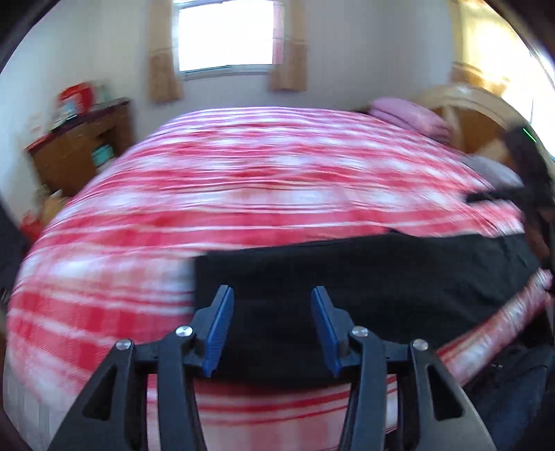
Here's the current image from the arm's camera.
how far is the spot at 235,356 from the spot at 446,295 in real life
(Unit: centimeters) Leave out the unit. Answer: 24.9
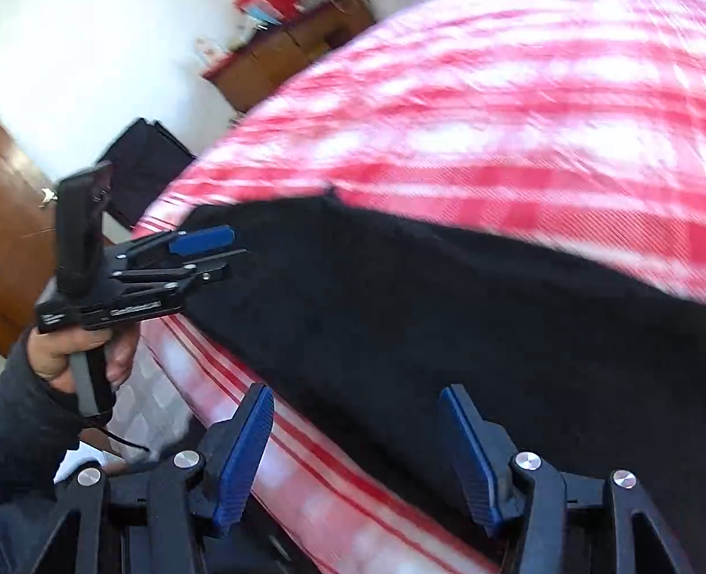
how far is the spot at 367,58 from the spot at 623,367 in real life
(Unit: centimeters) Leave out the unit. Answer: 80.0
